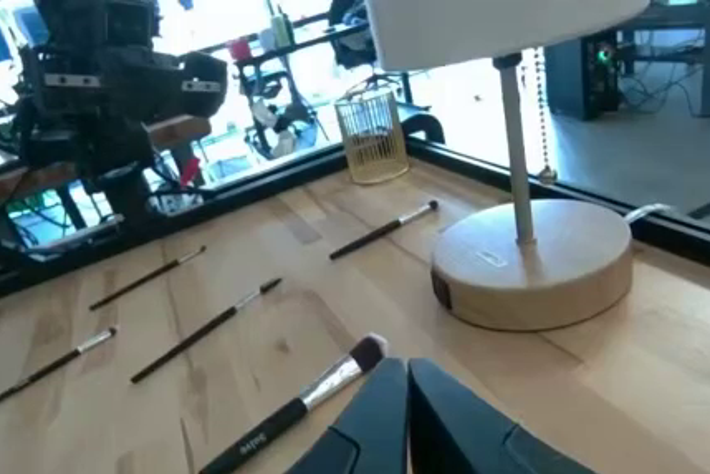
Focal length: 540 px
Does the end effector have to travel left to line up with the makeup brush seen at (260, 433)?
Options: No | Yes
Yes
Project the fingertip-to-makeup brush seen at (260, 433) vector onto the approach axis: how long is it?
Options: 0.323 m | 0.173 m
0.173 m
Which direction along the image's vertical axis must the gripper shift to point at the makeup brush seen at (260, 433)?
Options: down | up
down
